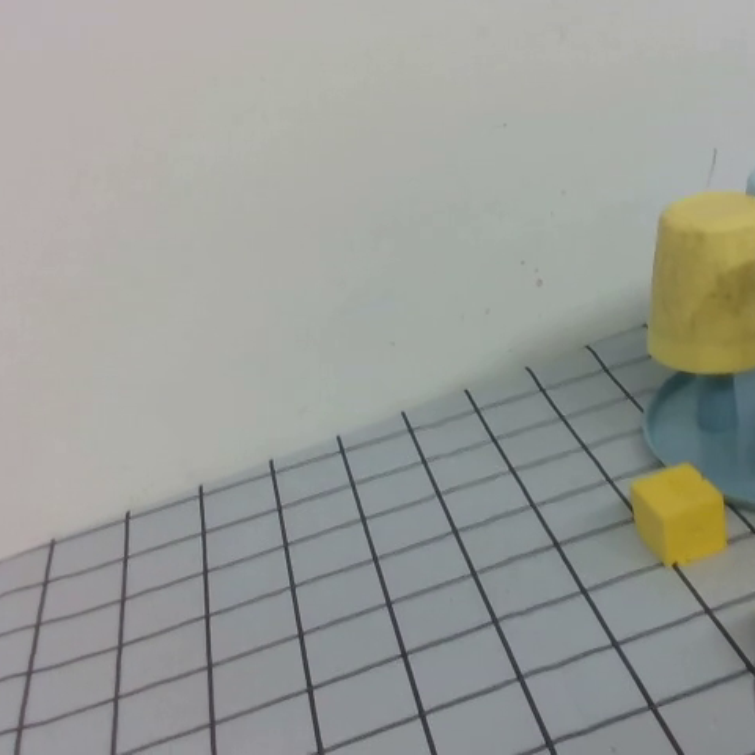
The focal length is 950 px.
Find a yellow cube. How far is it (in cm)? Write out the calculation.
Location: (678, 507)
Opposite edges: (667, 467), (692, 558)
Size in pixels = √((692 - 667)² + (558 - 467)²) = 94 px
Real size ≈ 4.8 cm
Distance from the camera = focal length × real size / size in pixels = 950 × 4.8 / 94 = 48.5 cm
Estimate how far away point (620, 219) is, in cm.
67.3
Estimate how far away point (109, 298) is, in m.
0.564
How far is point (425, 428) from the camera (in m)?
0.649
